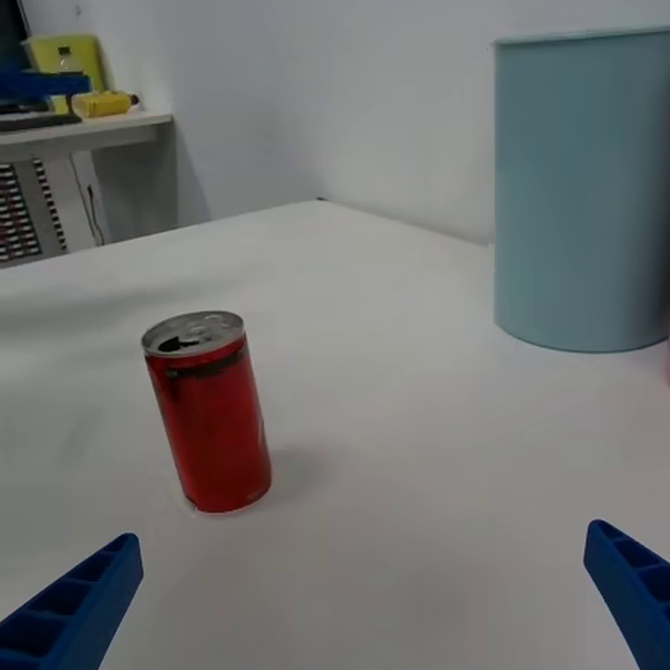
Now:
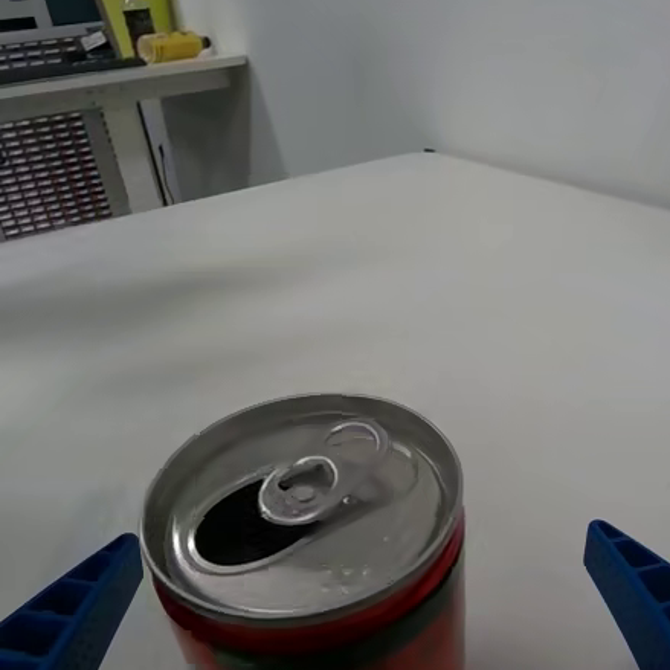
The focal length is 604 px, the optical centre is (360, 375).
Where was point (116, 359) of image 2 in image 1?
[86, 344]
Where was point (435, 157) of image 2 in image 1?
[321, 204]
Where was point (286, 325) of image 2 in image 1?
hidden
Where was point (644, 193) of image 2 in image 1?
[458, 230]
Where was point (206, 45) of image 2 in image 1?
[135, 101]
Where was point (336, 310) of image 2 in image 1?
[236, 311]
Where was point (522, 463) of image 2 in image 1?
[330, 380]
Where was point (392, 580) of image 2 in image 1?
[216, 346]
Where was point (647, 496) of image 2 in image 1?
[390, 389]
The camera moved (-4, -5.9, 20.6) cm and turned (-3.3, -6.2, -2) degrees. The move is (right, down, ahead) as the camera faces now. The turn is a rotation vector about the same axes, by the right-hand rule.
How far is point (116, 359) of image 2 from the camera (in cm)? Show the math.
Match in image 1: (86, 344)
Lens distortion: small
Without the rotation = (86, 344) rotated by (3.3, 6.2, 2) degrees = (162, 303)
Parallax in y = 303 − 359 = -56 px
Pixels from centre = 303 − 375 = -72 px
Depth = (focal length × move down − pixels from centre × move ahead) / parallax = (604 × (-5.9) − (-72) × 20.6) / (-56) = (-3563.6 − (-1483.2)) / (-56) = -2080.4 / (-56) = 37.1 cm
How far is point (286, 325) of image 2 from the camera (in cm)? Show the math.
Match in image 1: hidden, so can't triangulate
Depth by eye ≈ 38.6 cm
